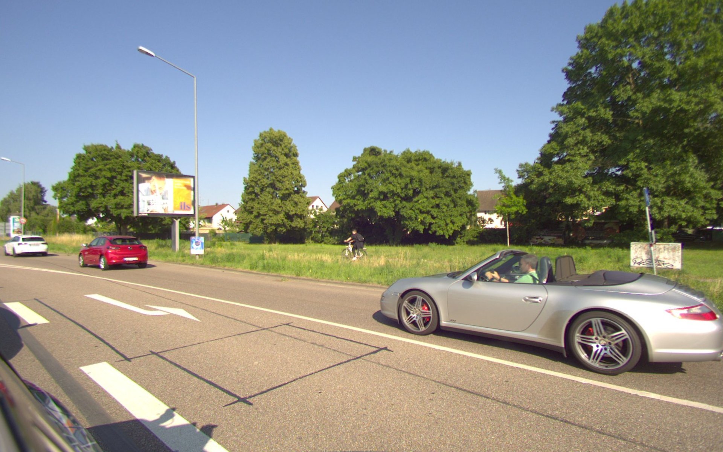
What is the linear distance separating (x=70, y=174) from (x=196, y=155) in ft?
142

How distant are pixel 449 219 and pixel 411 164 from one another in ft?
21.9

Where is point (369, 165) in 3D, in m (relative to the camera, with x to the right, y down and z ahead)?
(1.42, -5.80, 37.67)

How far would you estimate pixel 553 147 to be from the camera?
106ft

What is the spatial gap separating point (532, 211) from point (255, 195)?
35.0 m

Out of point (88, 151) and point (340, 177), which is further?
point (88, 151)

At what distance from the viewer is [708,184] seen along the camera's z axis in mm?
25197

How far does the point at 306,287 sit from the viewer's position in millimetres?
11039

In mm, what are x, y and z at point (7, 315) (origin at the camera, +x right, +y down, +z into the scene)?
(-6334, 1598, 6827)

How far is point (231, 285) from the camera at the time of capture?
1145 cm

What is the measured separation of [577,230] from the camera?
4219 cm

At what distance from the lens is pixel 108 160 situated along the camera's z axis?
175ft

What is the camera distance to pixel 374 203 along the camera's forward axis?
35.8m

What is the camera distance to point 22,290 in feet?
33.7

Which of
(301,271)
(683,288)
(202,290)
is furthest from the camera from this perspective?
(301,271)

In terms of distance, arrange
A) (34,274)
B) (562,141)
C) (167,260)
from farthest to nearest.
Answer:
(562,141) > (167,260) > (34,274)

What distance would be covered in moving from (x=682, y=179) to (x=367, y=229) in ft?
108

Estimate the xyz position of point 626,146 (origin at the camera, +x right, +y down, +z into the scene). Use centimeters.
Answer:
(2032, -572, 2826)

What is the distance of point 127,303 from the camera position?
27.3 ft

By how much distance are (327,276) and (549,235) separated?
37664 mm

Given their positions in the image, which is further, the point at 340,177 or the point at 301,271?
the point at 340,177

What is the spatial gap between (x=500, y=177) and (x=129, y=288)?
31332 millimetres
